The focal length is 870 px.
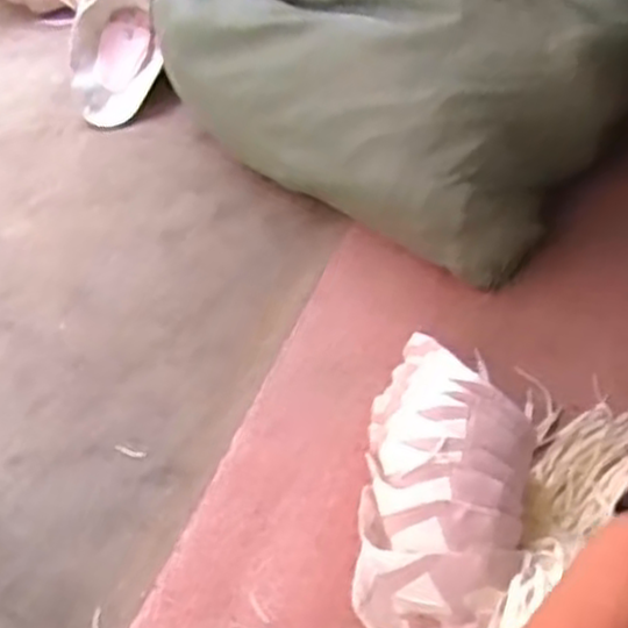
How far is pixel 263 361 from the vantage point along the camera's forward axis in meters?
1.200

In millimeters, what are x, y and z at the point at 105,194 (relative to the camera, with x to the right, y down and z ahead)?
(-351, -201, 1482)

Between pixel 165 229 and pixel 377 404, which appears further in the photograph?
pixel 165 229

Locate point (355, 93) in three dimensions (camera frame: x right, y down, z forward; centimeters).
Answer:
(5.5, -29.3, 115.7)

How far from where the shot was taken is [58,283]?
130.8 centimetres

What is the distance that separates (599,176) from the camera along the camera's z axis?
124.7 cm

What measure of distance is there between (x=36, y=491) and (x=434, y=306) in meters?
0.581

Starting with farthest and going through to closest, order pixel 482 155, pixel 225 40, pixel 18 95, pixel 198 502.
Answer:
pixel 18 95
pixel 225 40
pixel 482 155
pixel 198 502

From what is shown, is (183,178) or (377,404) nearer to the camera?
(377,404)

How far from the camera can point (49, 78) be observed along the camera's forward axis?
1.653 metres

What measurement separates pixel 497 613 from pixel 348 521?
253 mm

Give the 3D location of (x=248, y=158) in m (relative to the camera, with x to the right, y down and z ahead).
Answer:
(-0.103, -0.244, 1.376)

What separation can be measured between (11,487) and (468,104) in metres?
0.748

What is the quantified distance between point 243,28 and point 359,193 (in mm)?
315

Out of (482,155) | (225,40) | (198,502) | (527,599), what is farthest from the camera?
(225,40)

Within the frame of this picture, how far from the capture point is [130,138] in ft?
5.016

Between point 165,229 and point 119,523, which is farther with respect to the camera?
point 165,229

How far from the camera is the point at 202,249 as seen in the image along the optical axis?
1.366 m

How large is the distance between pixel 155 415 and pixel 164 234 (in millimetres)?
347

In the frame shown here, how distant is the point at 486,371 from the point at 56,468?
22.42 inches

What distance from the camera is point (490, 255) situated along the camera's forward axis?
121.8 centimetres

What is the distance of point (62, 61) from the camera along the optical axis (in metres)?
1.658

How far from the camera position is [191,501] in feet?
3.380
